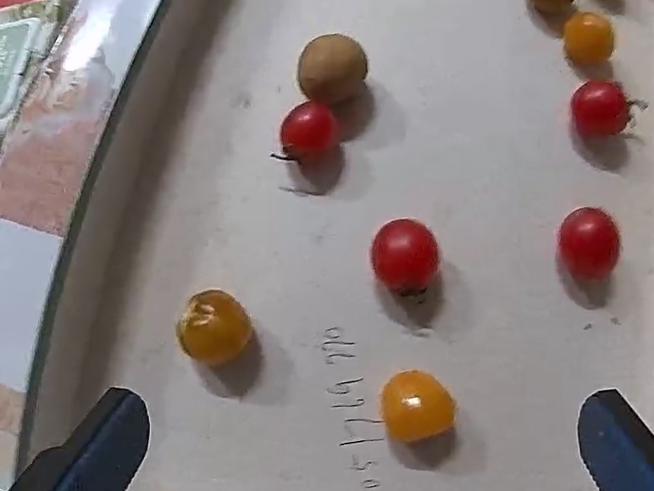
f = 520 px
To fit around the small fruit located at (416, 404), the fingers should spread 0.8 inches.
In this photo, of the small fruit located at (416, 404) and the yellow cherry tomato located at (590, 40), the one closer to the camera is the small fruit.
